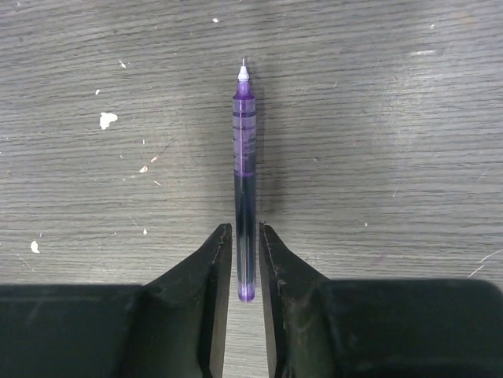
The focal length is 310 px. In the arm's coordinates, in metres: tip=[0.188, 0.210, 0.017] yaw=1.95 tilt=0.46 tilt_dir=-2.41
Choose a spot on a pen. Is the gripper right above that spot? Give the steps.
Pen: at (244, 104)
Where the gripper would land: (242, 229)
Error right in the image ~ 0.001 m
Error up in the image ~ 0.059 m
Image right, in the arm's axes = (cos(yaw), sin(yaw)) = (cos(1.95), sin(1.95)) = (-0.370, 0.929)
Image up, in the arm's axes = (-sin(yaw), cos(yaw)) = (-0.929, -0.370)
Move = error right * image right + error up * image up = 0.001 * (-0.370, 0.929) + 0.059 * (-0.929, -0.370) = (-0.055, -0.021) m
Goal = tip + move = (0.188, 0.210) + (-0.055, -0.021) = (0.133, 0.189) m
Distance to move = sqrt((-0.055)**2 + (-0.021)**2) = 0.059 m
Lined up (within 0.02 m)? 0.059 >= 0.02, so no
